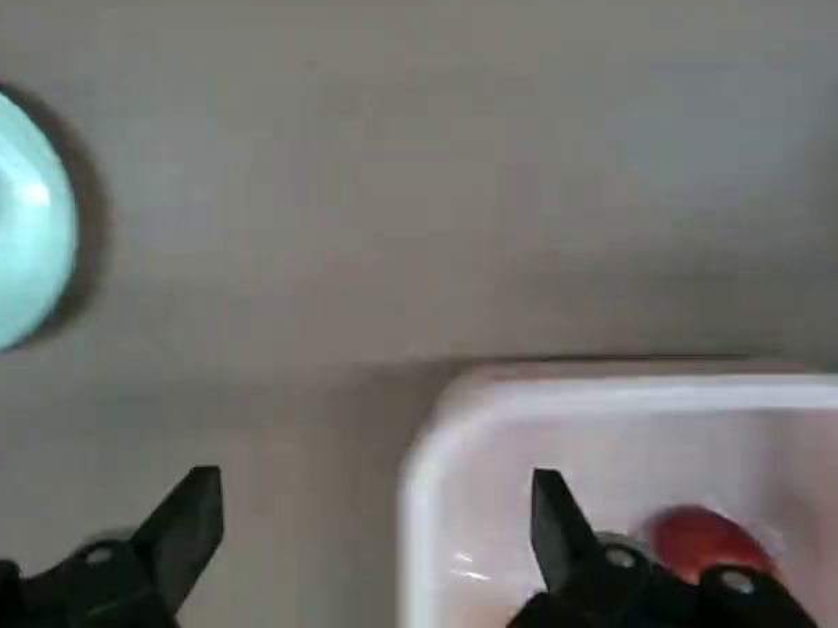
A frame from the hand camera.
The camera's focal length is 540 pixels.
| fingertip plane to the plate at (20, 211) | 0.23 meters |
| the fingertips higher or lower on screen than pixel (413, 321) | lower |
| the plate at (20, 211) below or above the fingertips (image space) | above |
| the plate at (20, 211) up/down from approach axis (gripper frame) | 0.09 meters up |
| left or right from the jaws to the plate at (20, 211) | left |
